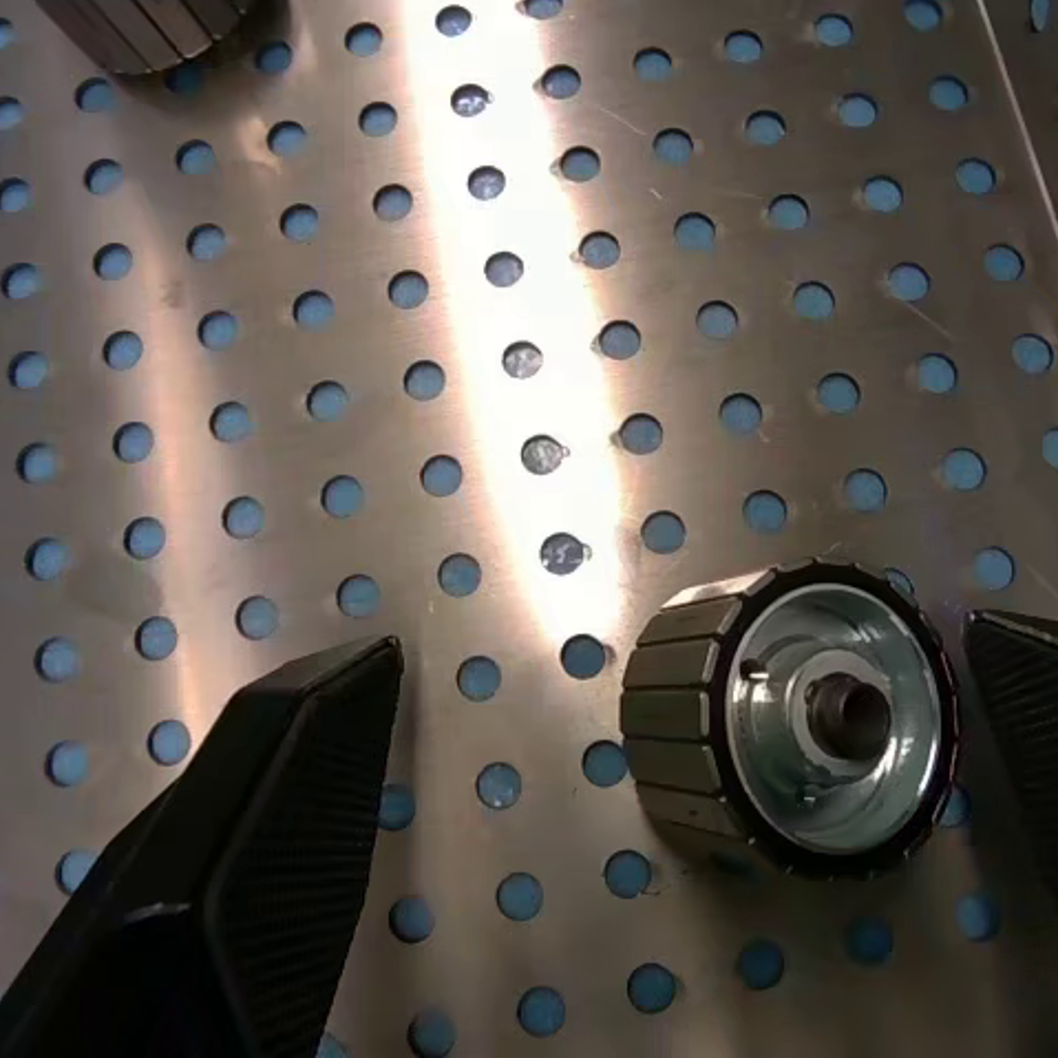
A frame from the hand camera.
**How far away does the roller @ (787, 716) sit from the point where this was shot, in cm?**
approx. 8.8 cm

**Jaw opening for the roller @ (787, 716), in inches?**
approx. 1.5 in

